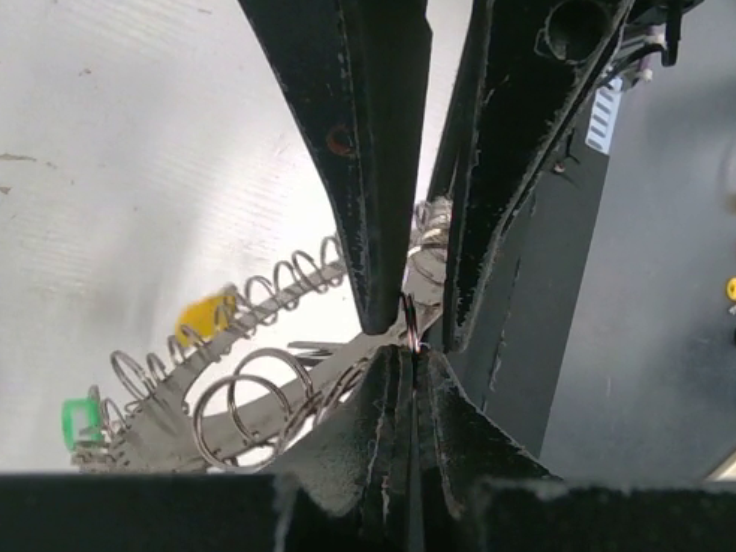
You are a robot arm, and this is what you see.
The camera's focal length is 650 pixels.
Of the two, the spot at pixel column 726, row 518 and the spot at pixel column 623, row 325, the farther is the spot at pixel column 623, row 325.
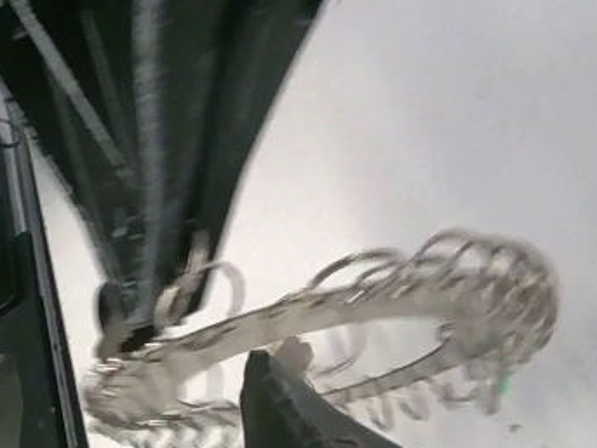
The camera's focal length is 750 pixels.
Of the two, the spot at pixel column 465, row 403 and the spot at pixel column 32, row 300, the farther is the spot at pixel column 32, row 300.
